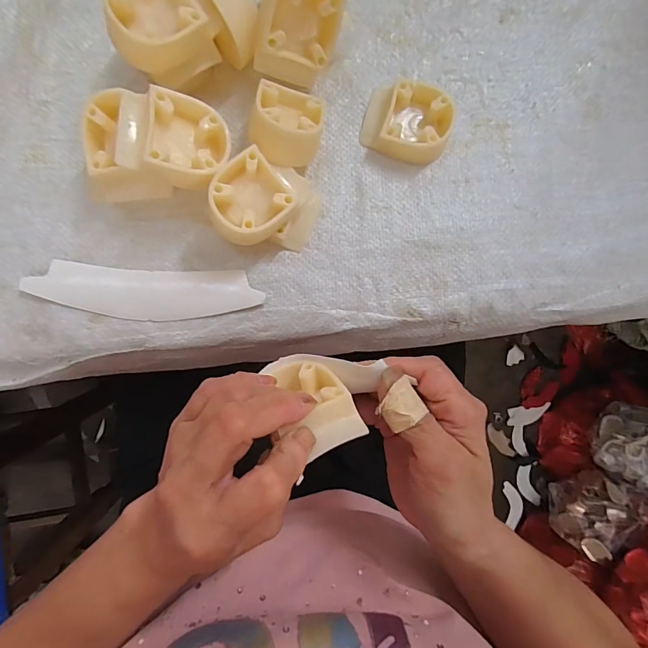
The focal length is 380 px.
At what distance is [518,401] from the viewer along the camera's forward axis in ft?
3.370

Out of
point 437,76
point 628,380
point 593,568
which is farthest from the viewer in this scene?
point 628,380

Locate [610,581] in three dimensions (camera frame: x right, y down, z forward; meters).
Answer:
(0.611, 0.550, 0.820)

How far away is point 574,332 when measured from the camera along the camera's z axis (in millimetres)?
1032

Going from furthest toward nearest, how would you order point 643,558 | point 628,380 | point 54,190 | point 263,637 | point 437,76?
point 628,380 > point 643,558 > point 437,76 > point 54,190 > point 263,637

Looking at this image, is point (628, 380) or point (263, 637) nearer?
point (263, 637)

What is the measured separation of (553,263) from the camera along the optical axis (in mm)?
292

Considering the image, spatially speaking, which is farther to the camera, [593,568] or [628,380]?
[628,380]

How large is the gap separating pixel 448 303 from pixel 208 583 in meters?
0.249

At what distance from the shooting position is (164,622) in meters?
0.213

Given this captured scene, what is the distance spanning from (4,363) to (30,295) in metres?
0.052

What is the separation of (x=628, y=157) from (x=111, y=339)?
1.346 ft

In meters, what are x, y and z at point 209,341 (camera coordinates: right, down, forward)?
(-0.083, 0.013, 0.271)

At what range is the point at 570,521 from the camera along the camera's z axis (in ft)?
2.936

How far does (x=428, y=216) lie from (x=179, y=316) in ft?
0.640

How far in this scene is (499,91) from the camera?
0.298 metres

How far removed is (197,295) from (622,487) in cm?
106.6

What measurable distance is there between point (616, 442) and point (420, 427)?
926 millimetres

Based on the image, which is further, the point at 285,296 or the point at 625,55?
the point at 625,55

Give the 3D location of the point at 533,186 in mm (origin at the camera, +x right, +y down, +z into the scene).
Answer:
(158, -104, 294)

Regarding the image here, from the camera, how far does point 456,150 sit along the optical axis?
29.1 centimetres

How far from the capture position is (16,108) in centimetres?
25.6

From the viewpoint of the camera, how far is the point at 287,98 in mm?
252
